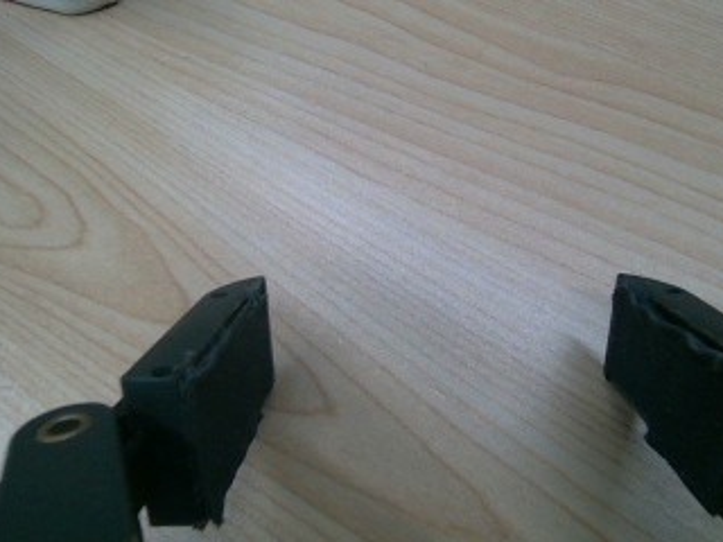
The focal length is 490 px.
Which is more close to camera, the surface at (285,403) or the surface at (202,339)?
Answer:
surface at (202,339)
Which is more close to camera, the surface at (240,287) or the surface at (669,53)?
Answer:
surface at (240,287)
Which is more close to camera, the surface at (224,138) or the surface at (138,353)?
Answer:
surface at (138,353)
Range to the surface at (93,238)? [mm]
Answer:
126
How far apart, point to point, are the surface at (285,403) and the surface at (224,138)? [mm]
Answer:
78
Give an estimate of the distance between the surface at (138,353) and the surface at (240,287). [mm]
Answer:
40
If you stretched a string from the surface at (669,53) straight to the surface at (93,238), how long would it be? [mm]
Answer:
178
